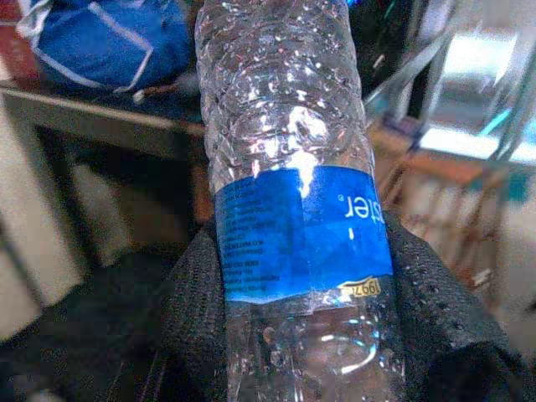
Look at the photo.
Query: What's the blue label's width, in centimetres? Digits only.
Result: 2.5
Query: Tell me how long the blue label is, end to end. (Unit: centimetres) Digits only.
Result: 3.7
